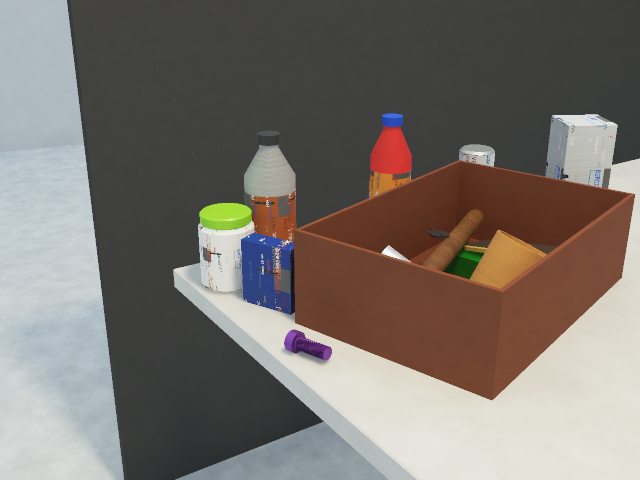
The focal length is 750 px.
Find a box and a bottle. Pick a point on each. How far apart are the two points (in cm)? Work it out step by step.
Box: pixel (268, 272), depth ≈ 91.8 cm
Bottle: pixel (271, 189), depth ≈ 98.3 cm
Offset in the image plane ≈ 10.6 cm
Depth offset = 98.3 - 91.8 = 6.5 cm
Distance = sqrt(offset in the image plane^2 + depth offset^2) = sqrt(10.6^2 + 6.5^2) = 12.4 cm
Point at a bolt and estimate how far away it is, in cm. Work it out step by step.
Location: (305, 345)
Opposite edges: (285, 338), (331, 353)
Size in the image = sqrt((331 - 285)^2 + (353 - 338)^2) = 48 px
Physical size ≈ 5.6 cm
Distance from the camera = focal length * physical size / size in the image = 750 * 5.6 / 48 = 87.5 cm
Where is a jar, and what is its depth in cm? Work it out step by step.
Location: (223, 245)
Opposite edges: (226, 203), (226, 293)
Size in the image = 293 - 203 = 90 px
Physical size ≈ 11.7 cm
Distance from the camera = focal length * physical size / size in the image = 750 * 11.7 / 90 = 97.5 cm
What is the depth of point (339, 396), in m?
0.756
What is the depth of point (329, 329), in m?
0.867
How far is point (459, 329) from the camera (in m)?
0.749
